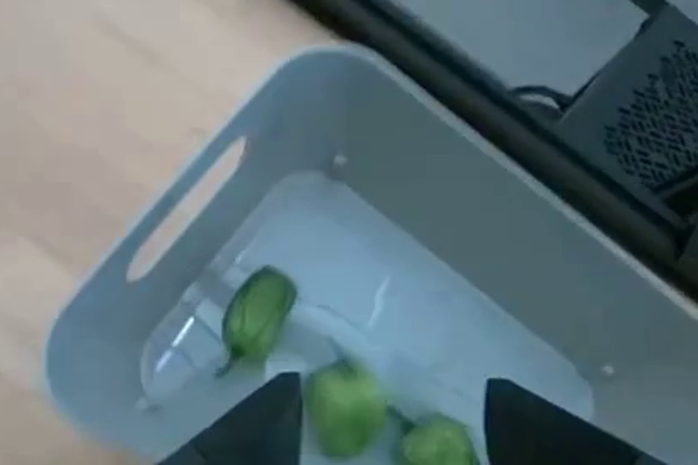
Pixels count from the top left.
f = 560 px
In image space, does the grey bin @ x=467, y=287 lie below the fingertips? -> no
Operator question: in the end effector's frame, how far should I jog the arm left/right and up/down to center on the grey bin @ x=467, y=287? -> right: 4.4 centimetres and down: 2.6 centimetres
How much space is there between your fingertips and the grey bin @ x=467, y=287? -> 15.1 centimetres
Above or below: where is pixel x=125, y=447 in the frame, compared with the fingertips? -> below
